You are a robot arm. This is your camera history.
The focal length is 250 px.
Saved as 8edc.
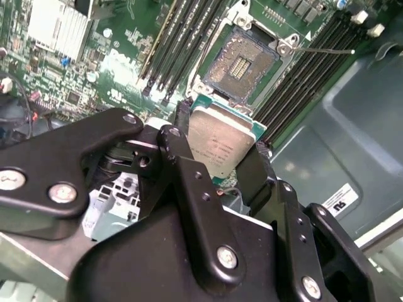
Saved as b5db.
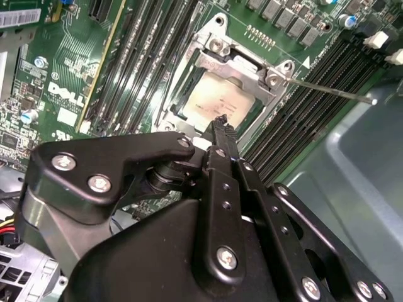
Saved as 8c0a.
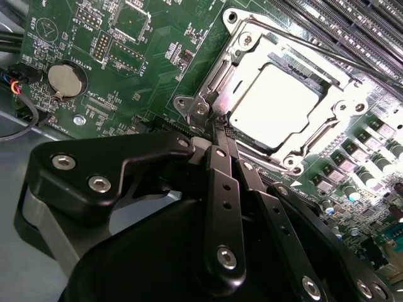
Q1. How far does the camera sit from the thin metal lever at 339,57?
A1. About 13.6 centimetres

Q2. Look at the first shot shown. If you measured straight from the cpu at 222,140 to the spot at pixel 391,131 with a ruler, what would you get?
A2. About 12.7 centimetres

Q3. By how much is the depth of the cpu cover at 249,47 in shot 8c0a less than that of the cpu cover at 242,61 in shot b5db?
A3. 3.3 centimetres

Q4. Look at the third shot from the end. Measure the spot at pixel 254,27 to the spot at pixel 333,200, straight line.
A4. About 16.1 centimetres

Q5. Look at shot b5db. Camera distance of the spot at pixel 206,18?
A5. About 15.5 centimetres

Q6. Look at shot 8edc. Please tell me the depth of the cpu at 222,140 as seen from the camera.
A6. About 14.7 centimetres

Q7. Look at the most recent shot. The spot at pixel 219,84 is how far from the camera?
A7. About 14.2 centimetres

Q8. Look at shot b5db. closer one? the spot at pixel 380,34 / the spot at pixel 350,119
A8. The spot at pixel 380,34

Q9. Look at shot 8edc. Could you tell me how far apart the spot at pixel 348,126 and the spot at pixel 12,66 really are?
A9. About 31.6 centimetres

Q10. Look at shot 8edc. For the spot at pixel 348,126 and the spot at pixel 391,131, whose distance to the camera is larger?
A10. The spot at pixel 348,126

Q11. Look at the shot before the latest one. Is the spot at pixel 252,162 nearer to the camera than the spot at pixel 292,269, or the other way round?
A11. The spot at pixel 292,269

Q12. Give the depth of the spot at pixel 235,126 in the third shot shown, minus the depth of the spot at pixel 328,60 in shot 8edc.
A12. -8.0 centimetres

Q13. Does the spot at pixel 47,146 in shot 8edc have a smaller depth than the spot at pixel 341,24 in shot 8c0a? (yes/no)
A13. Yes

